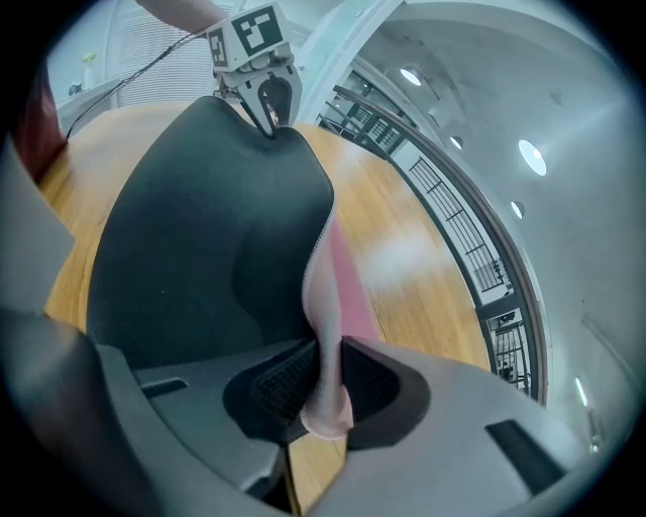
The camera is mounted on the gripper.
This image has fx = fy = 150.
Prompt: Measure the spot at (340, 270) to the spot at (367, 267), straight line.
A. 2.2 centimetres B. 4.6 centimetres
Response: B.

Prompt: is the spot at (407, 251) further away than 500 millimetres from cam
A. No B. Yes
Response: A.

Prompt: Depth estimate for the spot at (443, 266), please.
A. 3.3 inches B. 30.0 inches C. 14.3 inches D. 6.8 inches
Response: C.

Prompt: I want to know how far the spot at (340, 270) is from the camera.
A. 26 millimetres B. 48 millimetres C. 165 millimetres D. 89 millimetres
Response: C.

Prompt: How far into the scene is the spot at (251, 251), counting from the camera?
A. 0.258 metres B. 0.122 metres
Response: B.

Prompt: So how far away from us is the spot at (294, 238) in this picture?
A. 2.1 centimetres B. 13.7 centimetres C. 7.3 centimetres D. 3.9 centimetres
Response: B.

